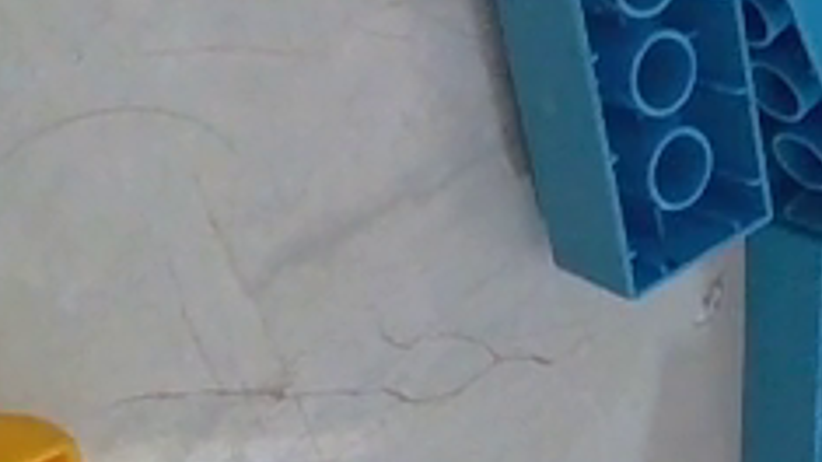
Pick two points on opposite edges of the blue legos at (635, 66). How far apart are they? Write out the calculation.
Real size ≈ 3.7 cm
Edge pixels: (515, 92), (747, 42)
Size in pixels = sqrt((747 - 515)^2 + (92 - 42)^2) = 237 px
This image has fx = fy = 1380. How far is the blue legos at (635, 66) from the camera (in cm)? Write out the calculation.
Depth = focal length * real size / size in pixels = 1380 * 3.7 / 237 = 21.5 cm
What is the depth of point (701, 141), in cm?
21.2
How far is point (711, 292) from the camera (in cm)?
25.5
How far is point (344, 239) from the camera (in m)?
0.207
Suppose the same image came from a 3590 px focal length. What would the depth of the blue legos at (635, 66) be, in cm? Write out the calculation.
Depth = focal length * real size / size in pixels = 3590 * 3.7 / 237 = 56.0 cm
